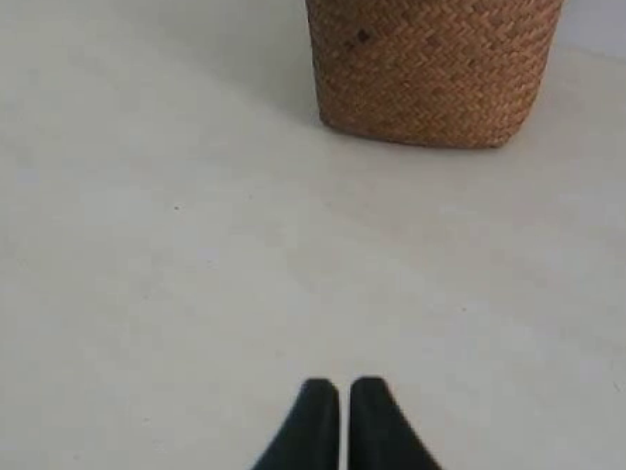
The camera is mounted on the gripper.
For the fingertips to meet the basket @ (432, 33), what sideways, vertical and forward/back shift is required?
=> Travel 0.063 meters right, 0.037 meters up and 0.417 meters forward.
